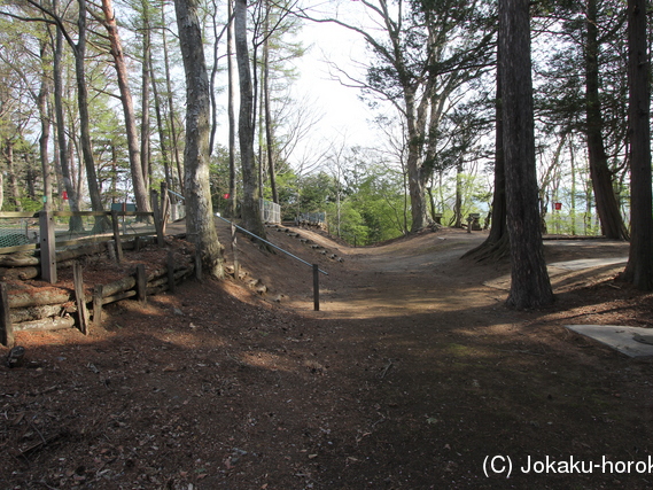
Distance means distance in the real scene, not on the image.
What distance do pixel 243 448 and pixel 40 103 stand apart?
2547 cm

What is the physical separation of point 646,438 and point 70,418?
4.57m

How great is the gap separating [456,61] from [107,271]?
10.7 meters

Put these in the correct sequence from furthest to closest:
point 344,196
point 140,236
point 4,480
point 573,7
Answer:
point 344,196
point 573,7
point 140,236
point 4,480

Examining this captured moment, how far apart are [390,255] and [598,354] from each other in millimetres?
16280

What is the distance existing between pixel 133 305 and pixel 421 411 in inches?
157

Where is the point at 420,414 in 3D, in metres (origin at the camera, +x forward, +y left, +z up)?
(3.82, -0.90, -1.62)

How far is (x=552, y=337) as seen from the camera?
231 inches

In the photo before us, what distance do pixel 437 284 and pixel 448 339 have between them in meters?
5.50

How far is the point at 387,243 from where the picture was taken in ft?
91.9

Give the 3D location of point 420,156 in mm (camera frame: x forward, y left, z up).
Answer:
(15636, -3671, 3441)

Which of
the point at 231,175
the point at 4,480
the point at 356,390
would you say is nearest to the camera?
the point at 4,480

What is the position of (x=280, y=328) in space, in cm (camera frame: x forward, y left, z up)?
(689, 78, -143)

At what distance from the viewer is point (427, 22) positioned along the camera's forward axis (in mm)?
11488

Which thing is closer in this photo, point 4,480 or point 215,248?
point 4,480

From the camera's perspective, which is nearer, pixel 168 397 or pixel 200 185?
pixel 168 397

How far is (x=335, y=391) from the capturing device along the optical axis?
4472 mm

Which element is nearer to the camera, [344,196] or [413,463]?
[413,463]

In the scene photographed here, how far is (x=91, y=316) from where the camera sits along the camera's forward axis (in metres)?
4.70

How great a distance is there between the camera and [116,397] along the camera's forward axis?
11.5 ft

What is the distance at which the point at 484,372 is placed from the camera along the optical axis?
4.72 m

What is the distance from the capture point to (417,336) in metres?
6.29

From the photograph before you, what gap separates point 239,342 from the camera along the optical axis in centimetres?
572
